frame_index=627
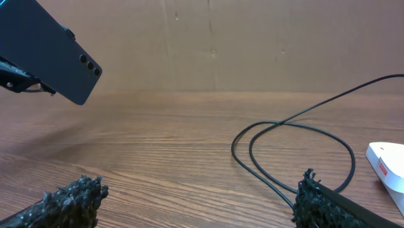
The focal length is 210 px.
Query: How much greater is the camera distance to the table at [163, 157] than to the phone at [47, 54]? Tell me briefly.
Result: Close to 134 mm.
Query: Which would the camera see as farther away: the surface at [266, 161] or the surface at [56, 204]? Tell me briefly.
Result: It would be the surface at [266, 161].
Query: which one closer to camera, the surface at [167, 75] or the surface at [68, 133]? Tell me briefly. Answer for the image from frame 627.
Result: The surface at [68, 133] is the nearer one.
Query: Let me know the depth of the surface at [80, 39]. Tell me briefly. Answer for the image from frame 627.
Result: 728 mm from the camera.
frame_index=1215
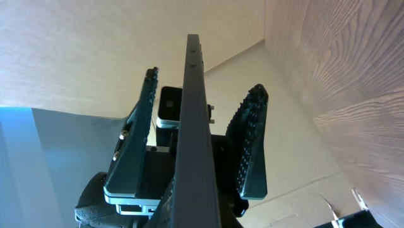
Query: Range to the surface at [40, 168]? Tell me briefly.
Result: Roughly 1485 mm from the viewpoint.
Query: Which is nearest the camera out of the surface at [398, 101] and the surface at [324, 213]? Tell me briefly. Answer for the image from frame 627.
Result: Closer: the surface at [324, 213]
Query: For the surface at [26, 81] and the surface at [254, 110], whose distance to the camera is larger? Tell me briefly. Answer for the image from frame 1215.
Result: the surface at [26, 81]
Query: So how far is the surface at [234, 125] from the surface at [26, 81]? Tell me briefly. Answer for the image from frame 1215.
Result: Estimated: 595 mm.
